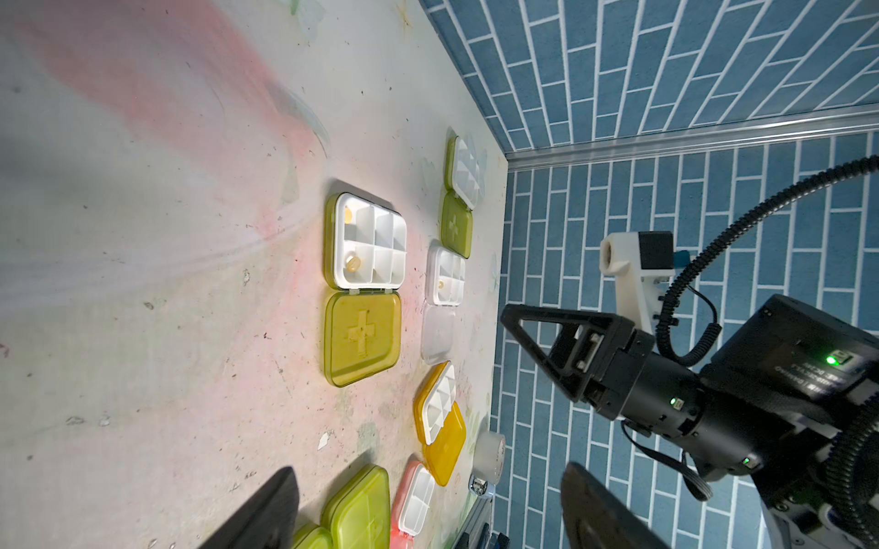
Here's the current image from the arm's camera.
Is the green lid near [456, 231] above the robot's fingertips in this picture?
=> yes
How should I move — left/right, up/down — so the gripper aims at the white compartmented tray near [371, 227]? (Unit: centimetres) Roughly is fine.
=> 5 cm left, 2 cm up
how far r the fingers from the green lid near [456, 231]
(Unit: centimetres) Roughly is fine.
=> ~37 cm
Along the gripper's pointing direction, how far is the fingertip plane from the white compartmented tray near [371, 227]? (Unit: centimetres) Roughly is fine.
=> ~19 cm
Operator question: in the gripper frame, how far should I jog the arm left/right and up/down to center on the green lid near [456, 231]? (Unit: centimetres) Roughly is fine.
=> 4 cm right, 4 cm down
